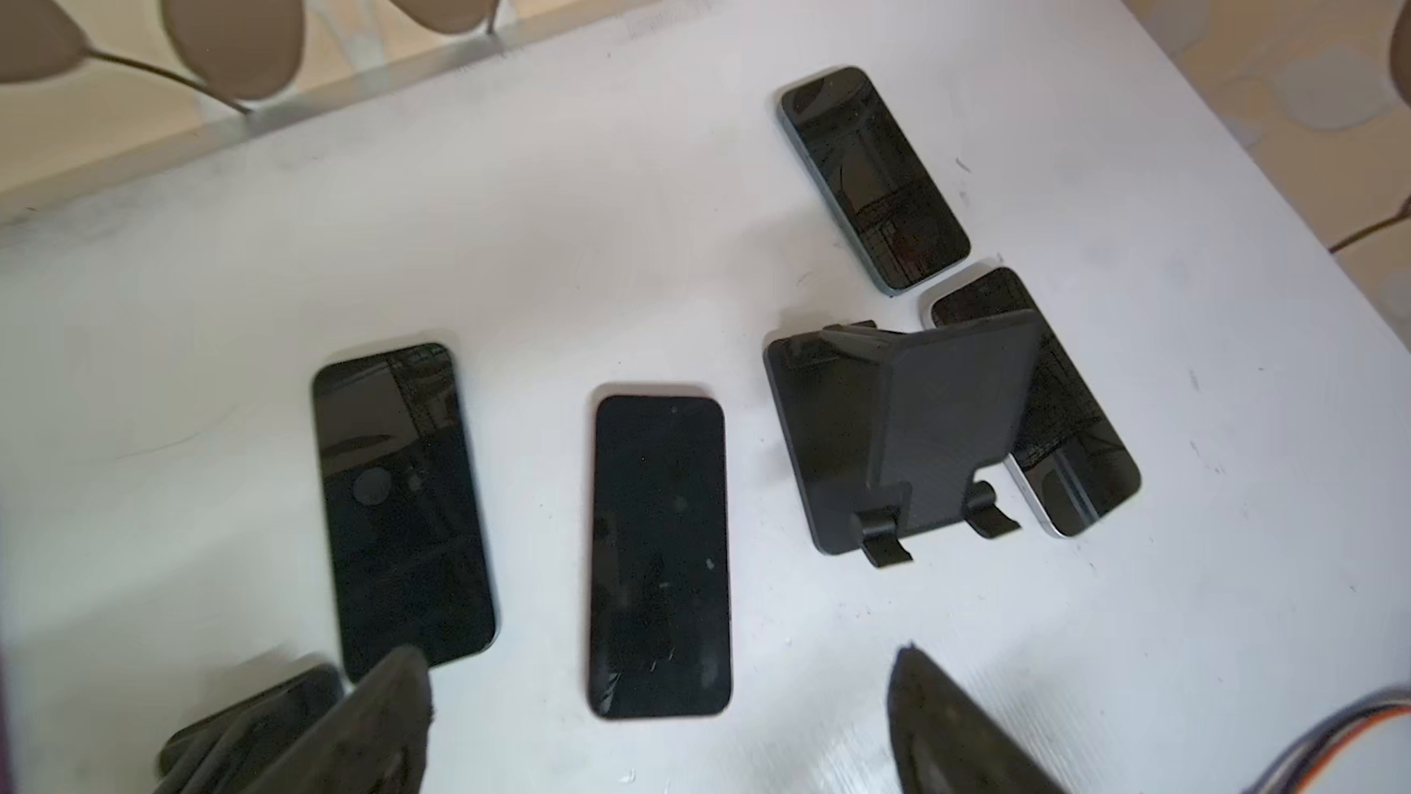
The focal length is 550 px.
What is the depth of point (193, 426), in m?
0.27
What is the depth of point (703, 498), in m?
0.29
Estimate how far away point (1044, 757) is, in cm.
27.7
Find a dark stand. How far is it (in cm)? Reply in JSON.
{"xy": [899, 409], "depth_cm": 21.1}
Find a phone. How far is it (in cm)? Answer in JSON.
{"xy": [659, 664], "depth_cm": 26.6}
